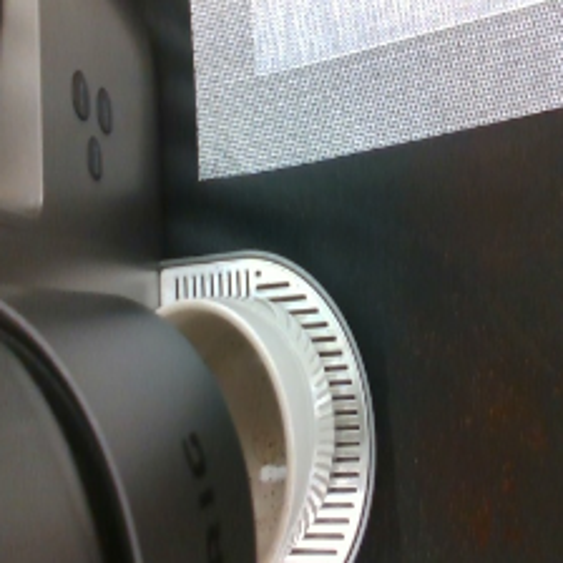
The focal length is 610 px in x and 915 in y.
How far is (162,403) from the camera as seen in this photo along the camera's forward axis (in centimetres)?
14.7

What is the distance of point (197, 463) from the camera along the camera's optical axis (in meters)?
0.15

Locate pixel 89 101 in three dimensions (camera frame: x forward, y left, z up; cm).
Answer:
(31.5, 10.2, 6.1)

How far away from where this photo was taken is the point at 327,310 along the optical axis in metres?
0.35

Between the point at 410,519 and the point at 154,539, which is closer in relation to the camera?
the point at 154,539

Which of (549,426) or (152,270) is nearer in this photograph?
(549,426)

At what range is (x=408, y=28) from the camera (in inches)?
14.74

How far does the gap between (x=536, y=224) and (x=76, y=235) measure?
24.7 centimetres

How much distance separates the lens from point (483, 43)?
363 millimetres

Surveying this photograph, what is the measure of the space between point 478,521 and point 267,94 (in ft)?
0.70

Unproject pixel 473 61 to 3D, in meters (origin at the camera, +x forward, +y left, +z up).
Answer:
(0.364, -0.107, 0.086)

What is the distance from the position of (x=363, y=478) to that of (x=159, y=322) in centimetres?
19.5

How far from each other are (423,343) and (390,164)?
74mm

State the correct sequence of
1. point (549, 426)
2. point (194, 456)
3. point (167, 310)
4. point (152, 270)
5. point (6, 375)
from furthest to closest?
1. point (152, 270)
2. point (549, 426)
3. point (167, 310)
4. point (194, 456)
5. point (6, 375)

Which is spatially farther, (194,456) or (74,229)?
(74,229)

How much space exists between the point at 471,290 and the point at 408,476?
81 mm

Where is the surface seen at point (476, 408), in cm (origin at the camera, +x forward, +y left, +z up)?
(35.6, -10.6, -4.8)

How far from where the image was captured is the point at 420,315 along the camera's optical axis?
1.196ft

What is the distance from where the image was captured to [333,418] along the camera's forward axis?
345 millimetres

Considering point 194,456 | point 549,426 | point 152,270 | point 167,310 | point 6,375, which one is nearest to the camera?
point 6,375

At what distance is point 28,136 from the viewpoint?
0.28m

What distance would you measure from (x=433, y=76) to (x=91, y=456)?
299mm

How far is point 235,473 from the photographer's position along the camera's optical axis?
6.80 inches
